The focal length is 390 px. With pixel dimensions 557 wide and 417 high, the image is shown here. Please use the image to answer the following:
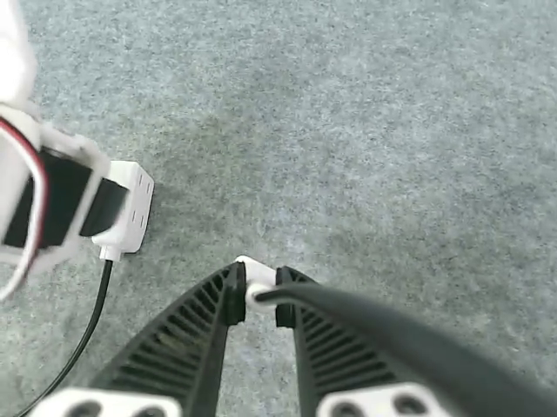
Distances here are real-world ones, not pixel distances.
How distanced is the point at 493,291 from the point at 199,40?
260 millimetres

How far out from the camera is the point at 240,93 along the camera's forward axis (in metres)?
0.279

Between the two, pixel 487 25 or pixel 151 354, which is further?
pixel 487 25

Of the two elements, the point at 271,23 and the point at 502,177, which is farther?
the point at 271,23

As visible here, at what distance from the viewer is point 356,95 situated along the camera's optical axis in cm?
27.0

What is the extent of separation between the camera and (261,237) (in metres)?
0.238

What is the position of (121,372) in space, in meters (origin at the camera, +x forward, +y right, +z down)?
(0.087, -0.034, 0.037)

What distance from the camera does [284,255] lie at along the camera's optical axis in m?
0.233

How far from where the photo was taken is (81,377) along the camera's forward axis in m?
0.221

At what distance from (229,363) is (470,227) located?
15.7 centimetres

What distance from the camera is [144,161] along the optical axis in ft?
0.871

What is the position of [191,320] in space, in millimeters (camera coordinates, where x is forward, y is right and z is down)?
(108, -23, 31)

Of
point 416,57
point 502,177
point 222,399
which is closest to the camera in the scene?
point 222,399

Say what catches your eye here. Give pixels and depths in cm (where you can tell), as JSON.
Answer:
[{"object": "thick black cord", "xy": [375, 316]}, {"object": "thin black lead", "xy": [97, 305], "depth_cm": 23.0}, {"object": "white box", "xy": [135, 202]}, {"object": "small white plug", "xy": [252, 280]}]

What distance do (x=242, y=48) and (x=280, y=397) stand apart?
9.27 inches

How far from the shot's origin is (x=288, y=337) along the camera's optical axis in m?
0.216

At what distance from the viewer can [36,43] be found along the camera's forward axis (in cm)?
31.5

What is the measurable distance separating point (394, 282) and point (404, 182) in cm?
6.2
